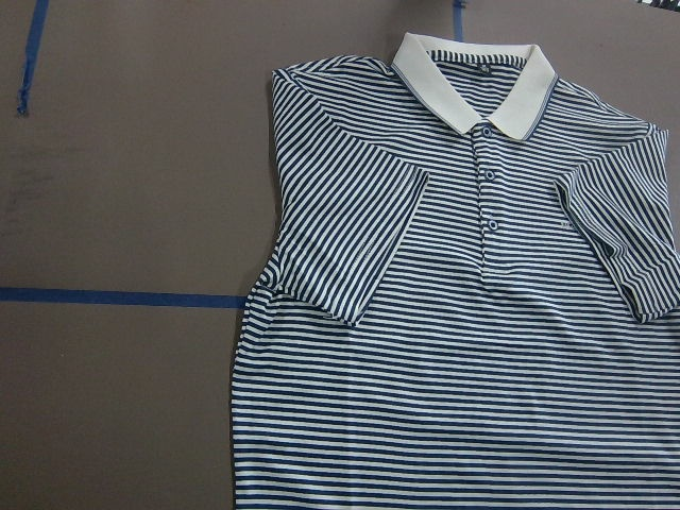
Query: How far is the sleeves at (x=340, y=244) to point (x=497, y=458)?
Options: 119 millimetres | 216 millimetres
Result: 216 millimetres
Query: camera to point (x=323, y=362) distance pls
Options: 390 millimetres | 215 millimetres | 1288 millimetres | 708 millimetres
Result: 390 millimetres
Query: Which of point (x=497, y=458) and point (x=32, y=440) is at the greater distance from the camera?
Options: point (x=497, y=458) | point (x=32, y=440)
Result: point (x=497, y=458)
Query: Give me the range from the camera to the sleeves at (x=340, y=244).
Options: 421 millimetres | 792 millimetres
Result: 421 millimetres
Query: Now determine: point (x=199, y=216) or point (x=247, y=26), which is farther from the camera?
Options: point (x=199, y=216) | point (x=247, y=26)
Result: point (x=247, y=26)
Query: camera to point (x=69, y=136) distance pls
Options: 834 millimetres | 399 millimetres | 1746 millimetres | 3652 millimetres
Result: 399 millimetres
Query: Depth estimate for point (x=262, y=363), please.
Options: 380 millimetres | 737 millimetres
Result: 380 millimetres
